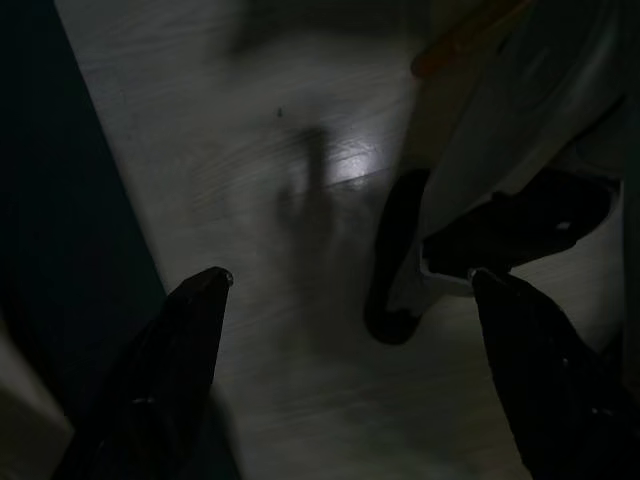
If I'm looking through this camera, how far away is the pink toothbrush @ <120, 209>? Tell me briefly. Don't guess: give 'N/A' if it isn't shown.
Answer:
N/A
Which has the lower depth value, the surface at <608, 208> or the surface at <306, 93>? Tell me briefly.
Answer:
The surface at <608, 208> is nearer.
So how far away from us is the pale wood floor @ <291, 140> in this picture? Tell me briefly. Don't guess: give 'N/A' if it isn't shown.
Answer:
I'd say 52.4 centimetres.
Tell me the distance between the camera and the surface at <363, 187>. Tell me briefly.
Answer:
Estimated at 53.7 centimetres.
